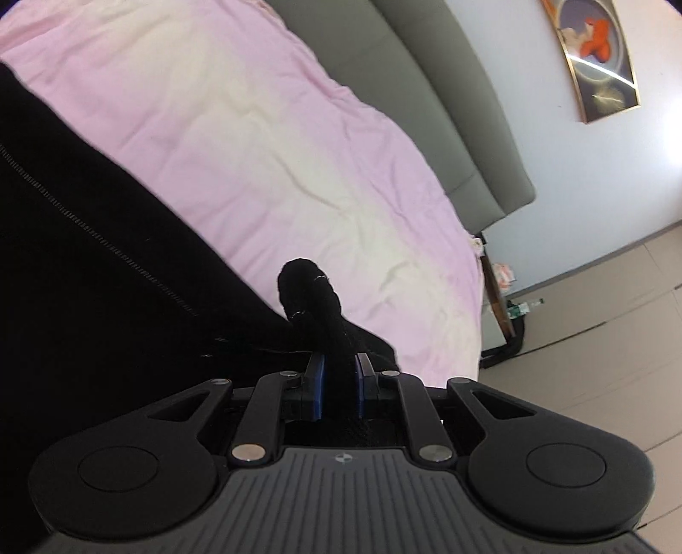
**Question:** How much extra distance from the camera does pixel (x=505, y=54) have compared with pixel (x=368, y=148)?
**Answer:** 0.159 m.

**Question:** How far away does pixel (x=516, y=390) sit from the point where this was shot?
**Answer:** 1.630 m.

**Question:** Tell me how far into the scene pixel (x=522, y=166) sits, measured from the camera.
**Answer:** 1.181 m.

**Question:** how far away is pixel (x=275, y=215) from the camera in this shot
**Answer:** 0.377 m.

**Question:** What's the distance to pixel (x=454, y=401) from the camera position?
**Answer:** 0.087 m.

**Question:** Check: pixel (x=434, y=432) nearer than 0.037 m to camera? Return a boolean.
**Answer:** False

